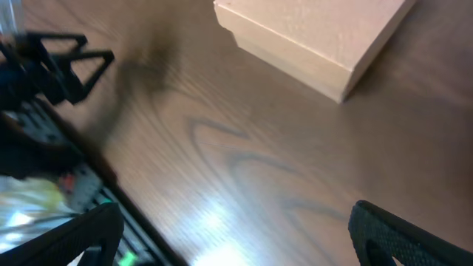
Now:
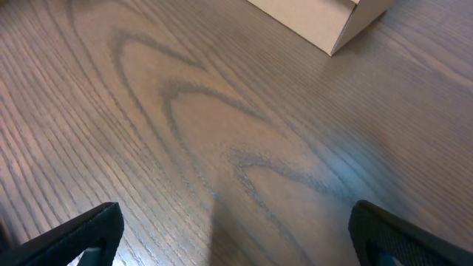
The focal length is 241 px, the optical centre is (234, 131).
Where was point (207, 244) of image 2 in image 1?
[273, 256]
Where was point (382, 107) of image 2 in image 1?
[385, 144]
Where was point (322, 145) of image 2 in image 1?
[337, 184]
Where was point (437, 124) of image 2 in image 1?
[433, 151]
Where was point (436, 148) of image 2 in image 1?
[430, 174]
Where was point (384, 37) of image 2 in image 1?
[389, 67]
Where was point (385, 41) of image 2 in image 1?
[391, 73]
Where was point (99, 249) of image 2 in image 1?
on the gripper
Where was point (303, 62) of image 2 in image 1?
[319, 114]
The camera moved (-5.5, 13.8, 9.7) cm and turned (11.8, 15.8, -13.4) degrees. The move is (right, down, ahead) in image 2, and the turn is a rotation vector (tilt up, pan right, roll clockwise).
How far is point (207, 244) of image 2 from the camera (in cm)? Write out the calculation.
In image 1: (273, 256)
Lens distortion: small
With the camera's turn undone = (273, 256) rotated by (-11.8, -15.8, 13.4) degrees = (166, 328)
Shift in y = 328 - 244 = 84 px
Pixels from centre = 328 - 131 = 197 px
Depth = (focal length * move down - pixels from centre * move ahead) / shift = (241 * 13.8 - 197 * 9.7) / 84 = (3325.8 - 1910.9) / 84 = 1414.9 / 84 = 16.8 cm
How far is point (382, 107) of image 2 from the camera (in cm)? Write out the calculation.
In image 1: (385, 144)
Lens distortion: small
With the camera's turn undone = (385, 144) rotated by (-11.8, -15.8, 13.4) degrees = (297, 216)
Shift in y = 216 - 107 = 109 px
Pixels from centre = 216 - 131 = 85 px
Depth = (focal length * move down - pixels from centre * move ahead) / shift = (241 * 13.8 - 85 * 9.7) / 109 = (3325.8 - 824.5) / 109 = 2501.3 / 109 = 22.9 cm
